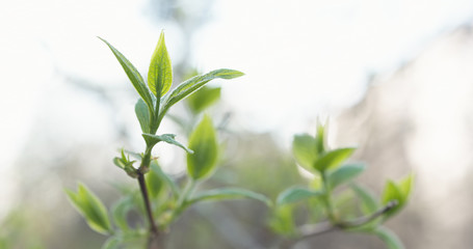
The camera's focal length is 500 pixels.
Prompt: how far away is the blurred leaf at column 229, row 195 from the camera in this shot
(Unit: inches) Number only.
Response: 8.7

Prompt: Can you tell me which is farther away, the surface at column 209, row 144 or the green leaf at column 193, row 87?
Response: surface at column 209, row 144

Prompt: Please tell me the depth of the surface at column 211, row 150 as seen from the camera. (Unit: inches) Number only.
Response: 8.7

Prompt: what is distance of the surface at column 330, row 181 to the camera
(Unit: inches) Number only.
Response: 9.9

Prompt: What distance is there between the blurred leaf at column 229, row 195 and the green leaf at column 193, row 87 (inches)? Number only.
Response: 2.9

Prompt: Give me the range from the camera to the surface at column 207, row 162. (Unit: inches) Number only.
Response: 8.8

